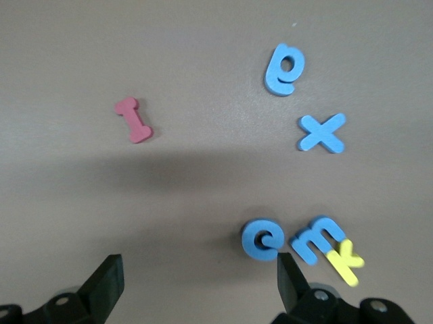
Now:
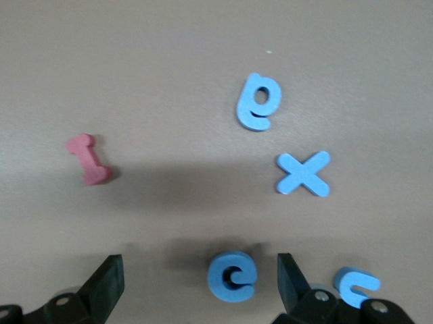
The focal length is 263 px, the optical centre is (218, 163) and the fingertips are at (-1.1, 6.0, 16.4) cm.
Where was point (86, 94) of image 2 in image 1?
[130, 62]
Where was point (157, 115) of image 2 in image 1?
[194, 81]
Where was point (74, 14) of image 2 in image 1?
out of view
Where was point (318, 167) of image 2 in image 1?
[335, 128]
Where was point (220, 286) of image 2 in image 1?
[253, 247]
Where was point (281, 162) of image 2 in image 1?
[302, 123]
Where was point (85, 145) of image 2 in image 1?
[131, 107]
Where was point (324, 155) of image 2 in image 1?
[340, 117]
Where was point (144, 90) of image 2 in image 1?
[182, 59]
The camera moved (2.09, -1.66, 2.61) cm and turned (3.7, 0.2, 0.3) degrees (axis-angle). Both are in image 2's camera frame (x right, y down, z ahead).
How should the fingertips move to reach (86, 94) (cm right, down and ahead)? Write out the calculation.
In image 1: (130, 62)
Lens distortion: small
Corrected for the turn = (130, 62) rotated by (-3.7, -0.2, -0.3) degrees = (130, 81)
Shift in x = 130 − 86 = 44 px
Pixels from centre = 130 − 218 = -88 px
Depth = (focal length × move right − pixels from centre × move ahead) ÷ shift = (263 × 2.09 − (-88) × 2.61) ÷ 44 = (549.67 − (-229.68)) ÷ 44 = 779.35 ÷ 44 = 17.7 cm
Right of the camera = (x − centre x) × depth ÷ focal length = (86 − 218) × 17.7 ÷ 263 = -8.9 cm
Down from the camera = (y − centre y) × depth ÷ focal length = (94 − 163) × 17.7 ÷ 263 = -4.6 cm
Offset = (right, down, depth) − fingertips = (-8.9, -4.6, 17.7) − (-1.1, 6.0, 16.4) = (-7.8, -10.6, 1.3) cm
Is that point where the fingertips would close? no
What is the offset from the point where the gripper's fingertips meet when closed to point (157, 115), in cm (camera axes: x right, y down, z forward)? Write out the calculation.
In image 1: (194, 81)
Lens distortion: small
Corrected for the turn = (194, 81) rotated by (-3.7, -0.2, -0.3) degrees = (193, 99)
Shift in x = 193 − 157 = 36 px
Pixels from centre = 193 − 218 = -25 px
Depth = (focal length × move right − pixels from centre × move ahead) ÷ shift = (263 × 2.09 − (-25) × 2.61) ÷ 36 = (549.67 − (-65.25)) ÷ 36 = 614.92 ÷ 36 = 17.1 cm
Right of the camera = (x − centre x) × depth ÷ focal length = (157 − 218) × 17.1 ÷ 263 = -4.0 cm
Down from the camera = (y − centre y) × depth ÷ focal length = (115 − 163) × 17.1 ÷ 263 = -3.1 cm
Offset = (right, down, depth) − fingertips = (-4.0, -3.1, 17.1) − (-1.1, 6.0, 16.4) = (-2.9, -9.1, 0.7) cm
Is that point where the fingertips would close? no
